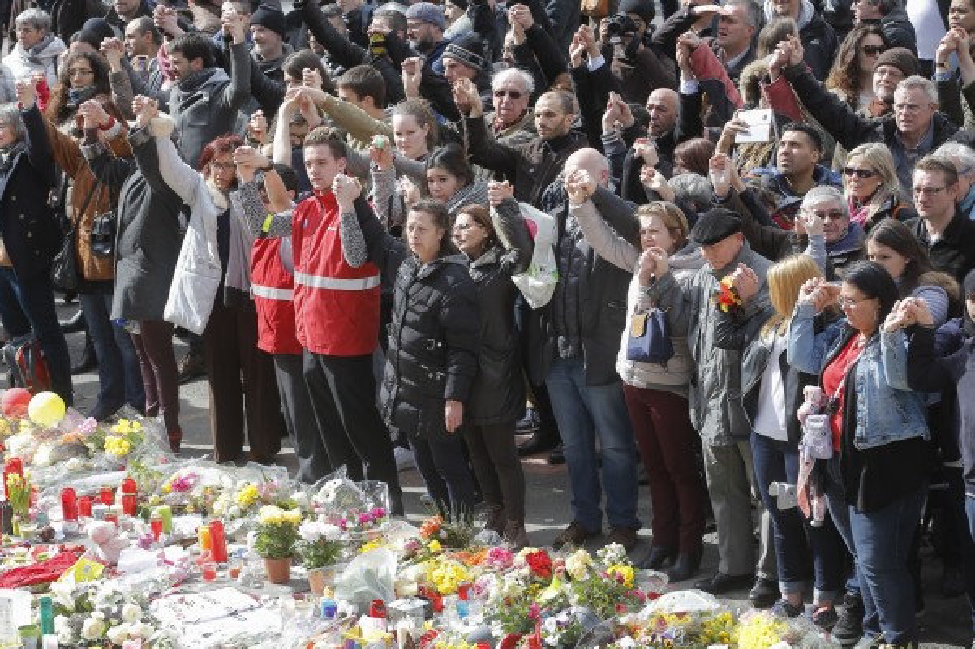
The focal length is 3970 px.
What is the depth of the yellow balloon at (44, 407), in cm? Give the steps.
Edge pixels: (27, 409), (66, 409)
Physical size ≈ 21.7 cm
Size in pixels = 66 − 27 = 39 px
Distance = focal length × physical size / size in pixels = 3970 × 21.7 / 39 = 2208.9 cm
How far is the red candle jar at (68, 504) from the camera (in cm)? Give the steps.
Edge pixels: (67, 486), (70, 521)
Physical size ≈ 17.3 cm
Size in pixels = √((70 − 67)² + (521 − 486)²) = 35 px
Distance = focal length × physical size / size in pixels = 3970 × 17.3 / 35 = 1962.3 cm
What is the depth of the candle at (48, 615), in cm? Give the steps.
Edge pixels: (46, 595), (47, 634)
Physical size ≈ 16.3 cm
Size in pixels = √((47 − 46)² + (634 − 595)²) = 39 px
Distance = focal length × physical size / size in pixels = 3970 × 16.3 / 39 = 1659.3 cm
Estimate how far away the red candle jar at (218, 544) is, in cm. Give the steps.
Edge pixels: (216, 520), (219, 563)
Physical size ≈ 20.0 cm
Size in pixels = √((219 − 216)² + (563 − 520)²) = 43 px
Distance = focal length × physical size / size in pixels = 3970 × 20.0 / 43 = 1846.5 cm
